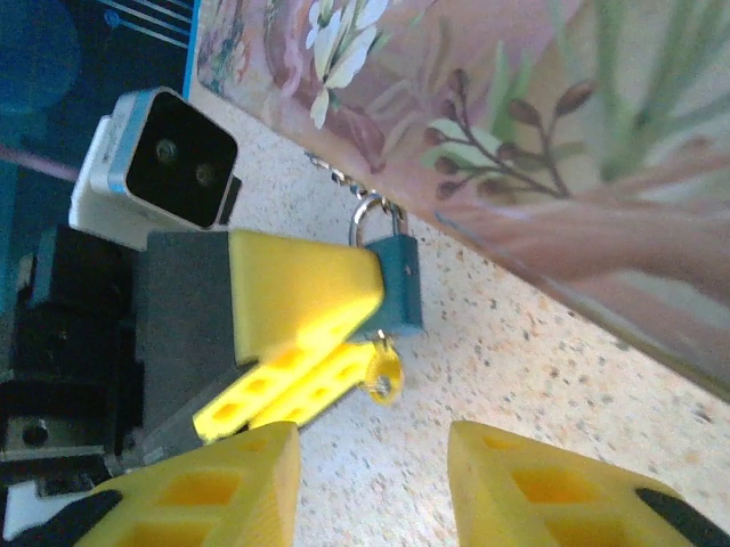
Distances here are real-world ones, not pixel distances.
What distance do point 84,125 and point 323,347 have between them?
632mm

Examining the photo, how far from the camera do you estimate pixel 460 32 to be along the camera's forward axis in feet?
0.228

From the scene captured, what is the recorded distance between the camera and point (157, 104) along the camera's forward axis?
0.154 m

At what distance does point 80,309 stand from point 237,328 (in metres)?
0.056

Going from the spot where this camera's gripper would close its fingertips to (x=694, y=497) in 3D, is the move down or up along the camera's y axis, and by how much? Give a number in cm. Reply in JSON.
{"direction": "down", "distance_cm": 1.9}

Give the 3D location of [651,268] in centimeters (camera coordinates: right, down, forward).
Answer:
(4.5, -0.2, 7.0)

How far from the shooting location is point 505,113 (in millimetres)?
63

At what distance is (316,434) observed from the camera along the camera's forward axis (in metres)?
0.248

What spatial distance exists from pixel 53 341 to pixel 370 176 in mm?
97

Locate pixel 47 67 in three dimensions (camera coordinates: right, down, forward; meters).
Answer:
(-0.401, -0.264, 0.555)

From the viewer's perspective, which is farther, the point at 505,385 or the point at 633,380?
the point at 505,385

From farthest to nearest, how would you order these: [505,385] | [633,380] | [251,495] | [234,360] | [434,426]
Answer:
[434,426] > [505,385] > [633,380] > [234,360] > [251,495]

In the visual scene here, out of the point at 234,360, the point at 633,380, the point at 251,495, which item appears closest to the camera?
the point at 251,495

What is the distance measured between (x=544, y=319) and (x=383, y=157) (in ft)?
0.298

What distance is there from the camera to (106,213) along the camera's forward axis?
16.0cm

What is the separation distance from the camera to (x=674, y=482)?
111mm

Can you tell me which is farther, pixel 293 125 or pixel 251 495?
pixel 293 125

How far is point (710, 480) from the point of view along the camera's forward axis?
0.106m

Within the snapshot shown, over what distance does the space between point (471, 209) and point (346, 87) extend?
0.041 metres

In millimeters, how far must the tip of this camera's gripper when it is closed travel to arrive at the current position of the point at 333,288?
37

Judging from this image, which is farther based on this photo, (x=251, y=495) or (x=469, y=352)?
(x=469, y=352)

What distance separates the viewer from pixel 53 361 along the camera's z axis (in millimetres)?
115

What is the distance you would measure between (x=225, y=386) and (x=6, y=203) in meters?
0.614

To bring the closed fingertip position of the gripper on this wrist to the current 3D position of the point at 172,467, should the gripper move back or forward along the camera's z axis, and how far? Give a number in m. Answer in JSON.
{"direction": "back", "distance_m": 0.021}

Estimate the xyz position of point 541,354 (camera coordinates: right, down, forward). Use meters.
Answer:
(0.057, 0.025, 0.144)

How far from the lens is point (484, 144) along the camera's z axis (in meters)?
0.066

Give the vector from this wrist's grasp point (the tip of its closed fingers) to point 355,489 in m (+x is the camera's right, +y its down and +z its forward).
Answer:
(-0.007, 0.068, 0.122)
